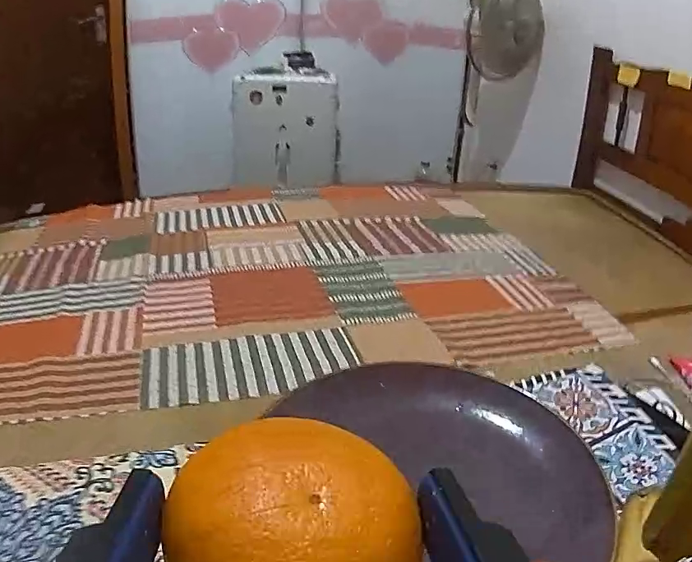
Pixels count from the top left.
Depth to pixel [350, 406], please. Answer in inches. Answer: Roughly 11.3 in.
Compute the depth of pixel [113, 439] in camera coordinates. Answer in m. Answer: Roughly 0.502 m.
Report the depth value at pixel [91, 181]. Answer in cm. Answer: Roughly 239.6 cm.
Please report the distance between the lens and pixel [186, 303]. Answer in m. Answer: Roughly 0.772 m.
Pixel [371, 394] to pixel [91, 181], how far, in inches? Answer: Roughly 101.0 in.
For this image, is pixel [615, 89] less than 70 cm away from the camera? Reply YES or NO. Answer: NO.
